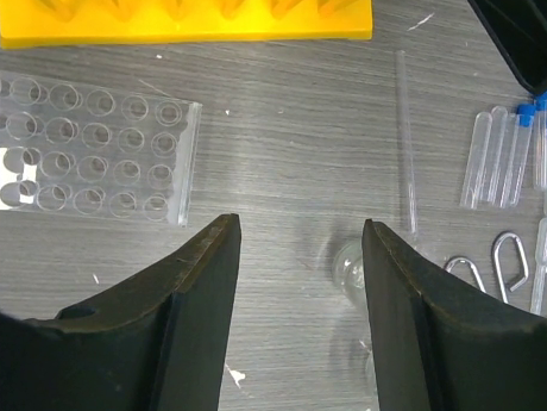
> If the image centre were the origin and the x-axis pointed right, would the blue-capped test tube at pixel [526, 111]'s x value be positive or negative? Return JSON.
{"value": "positive"}
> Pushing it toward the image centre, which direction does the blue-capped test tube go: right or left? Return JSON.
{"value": "left"}
